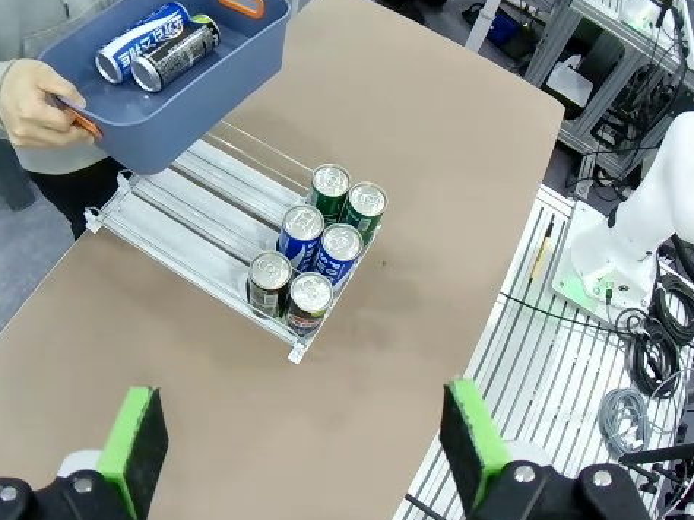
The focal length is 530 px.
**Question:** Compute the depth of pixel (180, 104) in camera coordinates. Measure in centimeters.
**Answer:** 52.0 cm

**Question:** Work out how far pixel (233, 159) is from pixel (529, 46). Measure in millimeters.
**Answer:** 2266 mm

